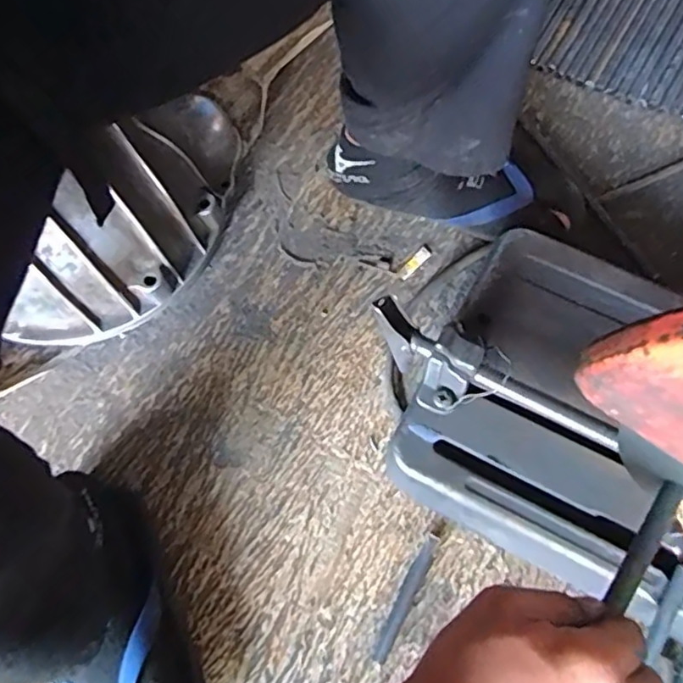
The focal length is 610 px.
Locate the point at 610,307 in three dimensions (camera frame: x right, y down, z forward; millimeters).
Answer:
(236, -30, 534)

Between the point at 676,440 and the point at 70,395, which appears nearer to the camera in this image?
the point at 676,440

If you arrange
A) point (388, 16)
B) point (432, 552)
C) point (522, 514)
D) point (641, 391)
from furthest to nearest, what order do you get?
point (432, 552)
point (522, 514)
point (388, 16)
point (641, 391)

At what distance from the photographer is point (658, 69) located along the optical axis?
2.247ft

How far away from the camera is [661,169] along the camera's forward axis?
65.8 centimetres

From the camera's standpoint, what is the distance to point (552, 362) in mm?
525

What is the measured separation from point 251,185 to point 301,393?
0.793 ft

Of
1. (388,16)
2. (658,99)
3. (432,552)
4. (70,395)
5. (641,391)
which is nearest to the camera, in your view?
(641,391)

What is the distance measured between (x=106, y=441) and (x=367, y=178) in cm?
35.4

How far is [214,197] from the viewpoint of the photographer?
0.642m

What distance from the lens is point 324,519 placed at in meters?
0.551

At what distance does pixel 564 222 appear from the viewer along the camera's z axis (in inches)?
23.57

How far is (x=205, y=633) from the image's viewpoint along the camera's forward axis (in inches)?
20.55

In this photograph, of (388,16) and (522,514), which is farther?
(522,514)

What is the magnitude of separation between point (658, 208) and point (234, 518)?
20.84 inches

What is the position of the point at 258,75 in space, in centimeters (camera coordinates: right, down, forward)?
(-9.4, -30.3, 71.3)

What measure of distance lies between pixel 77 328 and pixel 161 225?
5.23 inches

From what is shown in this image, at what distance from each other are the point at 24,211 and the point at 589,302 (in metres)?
0.440

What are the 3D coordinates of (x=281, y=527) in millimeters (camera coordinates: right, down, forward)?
(-54, 168, 551)

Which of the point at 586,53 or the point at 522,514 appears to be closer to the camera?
the point at 522,514

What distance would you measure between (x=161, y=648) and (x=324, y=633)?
13.2cm

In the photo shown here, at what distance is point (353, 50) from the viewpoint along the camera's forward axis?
421 millimetres

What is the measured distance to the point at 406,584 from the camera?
520 millimetres
